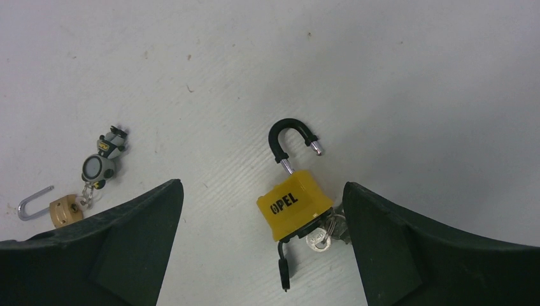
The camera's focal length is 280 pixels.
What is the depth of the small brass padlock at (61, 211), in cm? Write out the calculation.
Physical span ≈ 2.9 cm
Edge pixels: (50, 215), (78, 206)
Apparent span = √((78 − 50)² + (215 − 206)²) = 29 px
Distance = focal length × physical span ÷ apparent span = 280 × 2.9 ÷ 29 = 28.0 cm
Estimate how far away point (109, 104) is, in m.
0.269
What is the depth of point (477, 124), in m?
0.189
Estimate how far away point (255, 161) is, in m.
0.231
